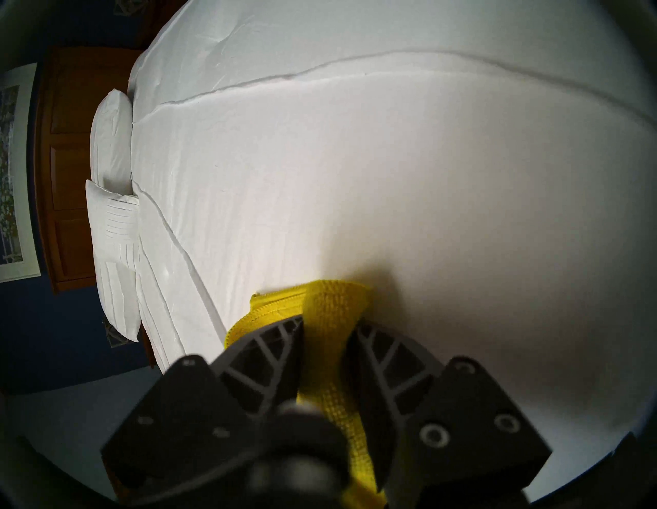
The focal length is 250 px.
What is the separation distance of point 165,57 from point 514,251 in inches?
28.75

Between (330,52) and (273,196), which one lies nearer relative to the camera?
(330,52)

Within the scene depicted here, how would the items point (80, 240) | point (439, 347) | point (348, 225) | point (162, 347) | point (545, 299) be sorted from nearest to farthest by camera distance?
point (545, 299)
point (439, 347)
point (348, 225)
point (162, 347)
point (80, 240)

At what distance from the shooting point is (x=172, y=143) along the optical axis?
38.6cm

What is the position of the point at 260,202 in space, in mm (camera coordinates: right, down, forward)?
(-42, -30, 162)

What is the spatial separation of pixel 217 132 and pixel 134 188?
92.9 centimetres

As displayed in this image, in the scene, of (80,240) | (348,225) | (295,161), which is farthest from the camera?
(80,240)

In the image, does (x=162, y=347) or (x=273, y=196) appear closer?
(x=273, y=196)

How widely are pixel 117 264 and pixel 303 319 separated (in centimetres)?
133.6

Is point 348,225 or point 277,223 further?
point 277,223

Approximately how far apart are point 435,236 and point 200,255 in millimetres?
276

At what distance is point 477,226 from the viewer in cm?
7.0

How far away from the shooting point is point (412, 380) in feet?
0.22

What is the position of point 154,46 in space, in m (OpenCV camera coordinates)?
(-0.507, -0.604, 0.594)

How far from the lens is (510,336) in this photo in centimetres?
6.5

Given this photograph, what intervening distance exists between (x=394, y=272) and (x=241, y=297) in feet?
0.47

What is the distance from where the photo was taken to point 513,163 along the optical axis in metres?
0.06

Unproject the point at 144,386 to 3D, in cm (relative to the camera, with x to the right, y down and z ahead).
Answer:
(-169.3, 129.4, 202.6)

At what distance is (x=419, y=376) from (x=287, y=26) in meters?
0.20

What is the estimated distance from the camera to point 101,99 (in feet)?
3.92

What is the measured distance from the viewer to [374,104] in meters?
0.09

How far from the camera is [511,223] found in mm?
63

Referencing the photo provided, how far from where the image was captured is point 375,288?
0.10 meters
